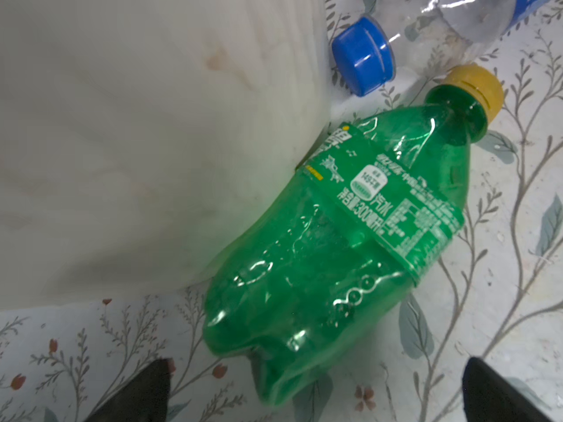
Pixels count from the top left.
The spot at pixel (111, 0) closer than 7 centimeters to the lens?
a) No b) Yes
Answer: b
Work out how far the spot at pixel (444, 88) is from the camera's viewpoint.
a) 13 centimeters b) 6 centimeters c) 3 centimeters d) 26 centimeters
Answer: a
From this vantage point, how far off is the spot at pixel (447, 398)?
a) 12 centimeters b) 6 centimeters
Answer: a
